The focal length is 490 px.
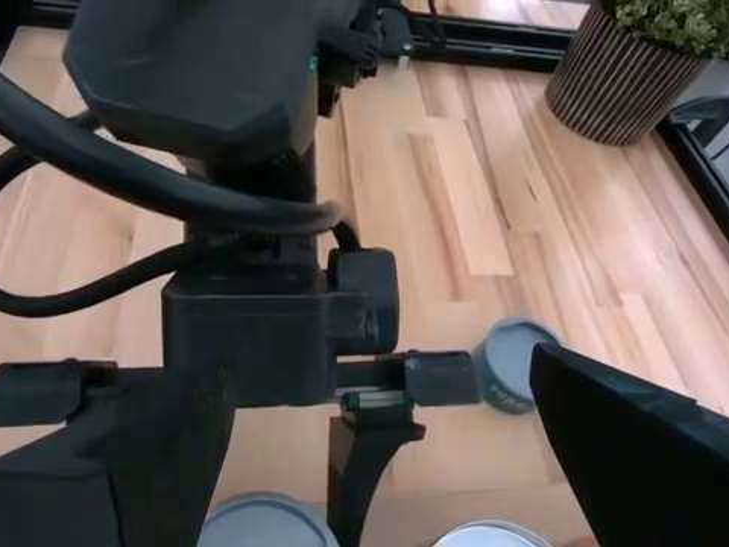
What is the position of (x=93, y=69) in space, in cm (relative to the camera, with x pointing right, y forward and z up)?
(-6.4, 11.3, 4.8)

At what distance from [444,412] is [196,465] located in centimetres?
29.3

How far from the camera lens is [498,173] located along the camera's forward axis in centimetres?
51.1

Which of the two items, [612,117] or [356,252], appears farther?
[612,117]

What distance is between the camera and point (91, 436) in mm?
62

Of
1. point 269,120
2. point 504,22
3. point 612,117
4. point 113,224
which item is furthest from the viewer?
point 504,22

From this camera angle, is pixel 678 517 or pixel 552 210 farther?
pixel 552 210

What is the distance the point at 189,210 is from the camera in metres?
0.10

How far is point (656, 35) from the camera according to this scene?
1.507 feet

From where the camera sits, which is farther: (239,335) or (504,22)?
(504,22)

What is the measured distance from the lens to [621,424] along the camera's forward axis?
0.08m

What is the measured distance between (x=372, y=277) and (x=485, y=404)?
239mm

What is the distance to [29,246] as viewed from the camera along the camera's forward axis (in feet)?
1.19

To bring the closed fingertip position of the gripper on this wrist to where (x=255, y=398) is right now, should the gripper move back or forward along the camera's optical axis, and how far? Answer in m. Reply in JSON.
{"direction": "forward", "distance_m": 0.020}

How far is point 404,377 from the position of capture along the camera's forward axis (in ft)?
0.62

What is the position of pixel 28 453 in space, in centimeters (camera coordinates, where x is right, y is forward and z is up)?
(-4.2, 5.9, -2.2)

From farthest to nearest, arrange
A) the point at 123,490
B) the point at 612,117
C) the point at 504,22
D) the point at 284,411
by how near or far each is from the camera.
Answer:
1. the point at 504,22
2. the point at 612,117
3. the point at 284,411
4. the point at 123,490

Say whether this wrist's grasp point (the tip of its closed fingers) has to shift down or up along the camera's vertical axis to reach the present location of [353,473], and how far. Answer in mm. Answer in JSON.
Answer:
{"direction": "down", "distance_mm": 57}

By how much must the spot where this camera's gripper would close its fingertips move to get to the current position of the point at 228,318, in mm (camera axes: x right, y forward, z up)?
(-42, 17, 8)

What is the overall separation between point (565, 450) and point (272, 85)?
0.338 ft

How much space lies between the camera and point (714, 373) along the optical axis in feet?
1.38

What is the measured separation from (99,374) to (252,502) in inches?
2.94

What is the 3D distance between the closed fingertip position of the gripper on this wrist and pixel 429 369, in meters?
0.08

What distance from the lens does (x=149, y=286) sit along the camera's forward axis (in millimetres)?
363

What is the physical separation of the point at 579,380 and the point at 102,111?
11.9cm

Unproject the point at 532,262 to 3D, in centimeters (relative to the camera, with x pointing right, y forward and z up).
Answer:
(15.2, 45.1, 1.0)

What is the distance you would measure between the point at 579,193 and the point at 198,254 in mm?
469
